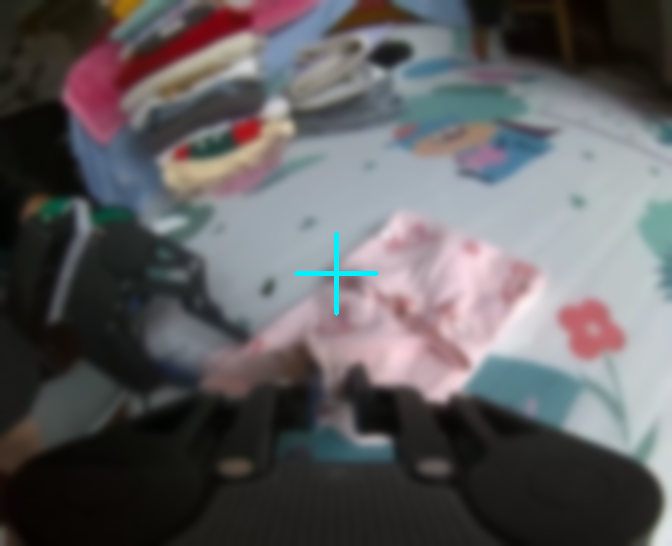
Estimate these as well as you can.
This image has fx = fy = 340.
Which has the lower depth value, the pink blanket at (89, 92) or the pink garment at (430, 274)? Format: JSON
{"result": "pink garment"}
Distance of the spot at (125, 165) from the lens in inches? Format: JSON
{"result_in": 25.5}
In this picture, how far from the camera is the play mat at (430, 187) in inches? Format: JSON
{"result_in": 15.4}
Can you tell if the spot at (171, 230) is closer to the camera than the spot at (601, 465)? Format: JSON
{"result": false}
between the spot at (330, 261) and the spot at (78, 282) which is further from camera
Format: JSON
{"result": "spot at (330, 261)"}
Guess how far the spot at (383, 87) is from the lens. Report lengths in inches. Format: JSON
{"result_in": 22.4}
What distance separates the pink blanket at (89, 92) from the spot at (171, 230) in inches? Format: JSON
{"result_in": 17.6}
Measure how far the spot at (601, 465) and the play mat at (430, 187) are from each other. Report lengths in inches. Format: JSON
{"result_in": 15.0}
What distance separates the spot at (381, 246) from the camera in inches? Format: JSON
{"result_in": 12.4}
